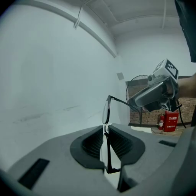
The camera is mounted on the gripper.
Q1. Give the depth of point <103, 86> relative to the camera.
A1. 88.7 centimeters.

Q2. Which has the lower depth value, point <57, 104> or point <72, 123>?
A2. Point <57, 104>.

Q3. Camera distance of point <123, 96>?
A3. 150.7 centimeters.

